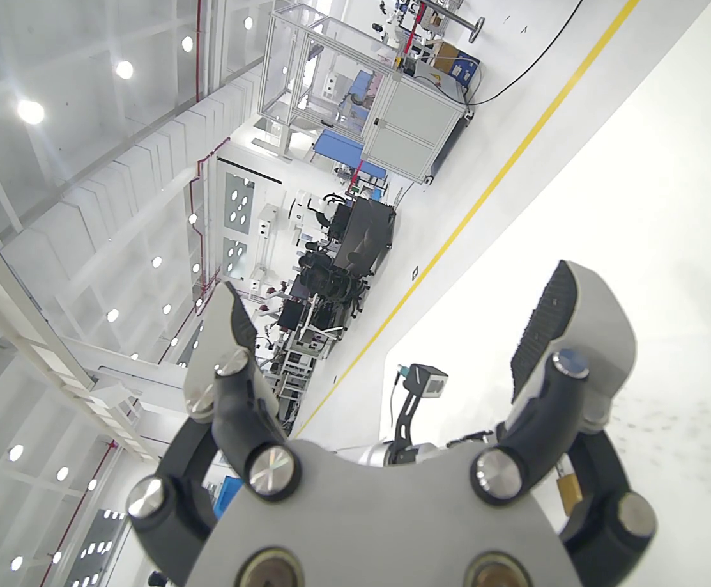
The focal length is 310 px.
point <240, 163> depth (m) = 5.5
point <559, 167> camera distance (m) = 1.4
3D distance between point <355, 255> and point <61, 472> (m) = 5.2
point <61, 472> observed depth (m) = 4.4
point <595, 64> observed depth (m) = 1.3
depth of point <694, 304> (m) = 0.2
